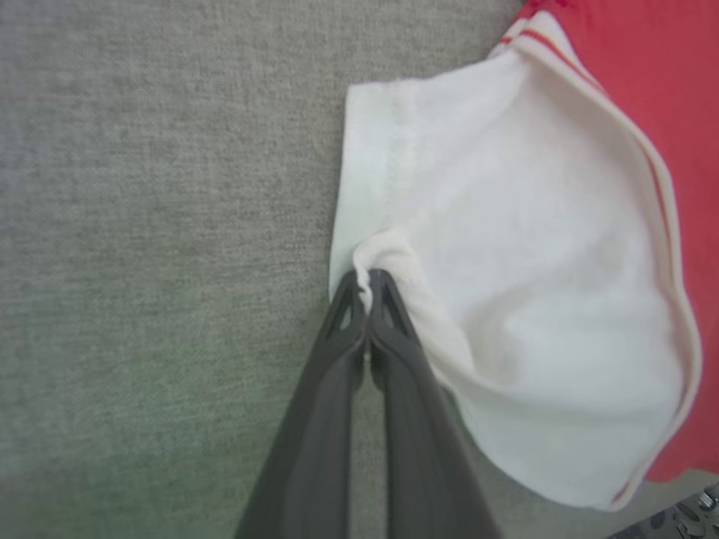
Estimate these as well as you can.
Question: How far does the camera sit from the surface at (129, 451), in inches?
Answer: 3.5

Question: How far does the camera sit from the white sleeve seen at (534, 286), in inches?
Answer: 4.6

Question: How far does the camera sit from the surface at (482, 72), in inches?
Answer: 4.0

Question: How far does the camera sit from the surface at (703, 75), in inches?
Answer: 5.1

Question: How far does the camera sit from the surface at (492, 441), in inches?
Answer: 4.7

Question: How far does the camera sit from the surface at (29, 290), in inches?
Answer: 3.1

